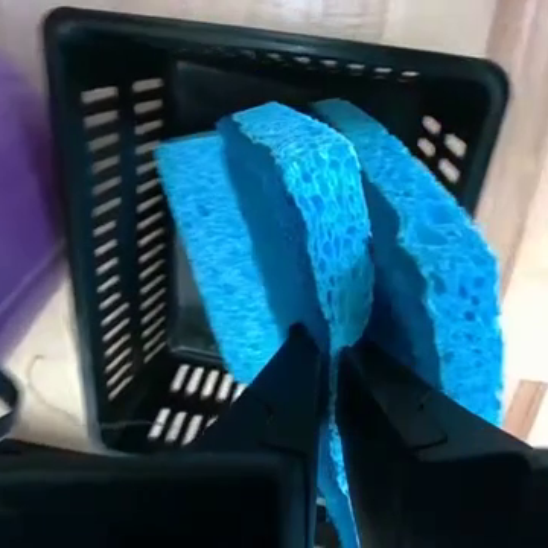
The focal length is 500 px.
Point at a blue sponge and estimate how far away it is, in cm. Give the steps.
Location: (436, 291)
Endpoints: (376, 270), (485, 243)
Span in the image = √((485 - 376)² + (270 - 243)²) = 112 px
Actual span ≈ 2.0 cm
Distance from the camera = focal length · actual span / span in the image = 500 · 2.0 / 112 = 8.9 cm
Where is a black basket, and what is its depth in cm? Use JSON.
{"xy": [152, 75], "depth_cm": 15.8}
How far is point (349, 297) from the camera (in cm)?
9.4
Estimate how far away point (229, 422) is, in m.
0.065
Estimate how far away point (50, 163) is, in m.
0.162
